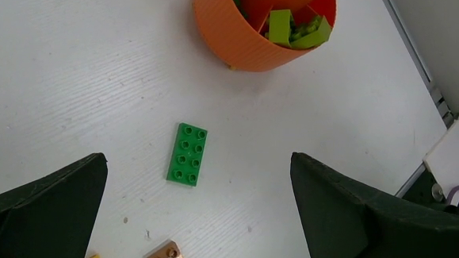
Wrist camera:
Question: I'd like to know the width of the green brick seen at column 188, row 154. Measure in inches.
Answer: 1.3 in.

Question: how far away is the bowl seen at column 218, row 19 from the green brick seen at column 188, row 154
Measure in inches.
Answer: 5.7 in.

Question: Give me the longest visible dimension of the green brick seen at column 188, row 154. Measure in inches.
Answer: 2.5 in.

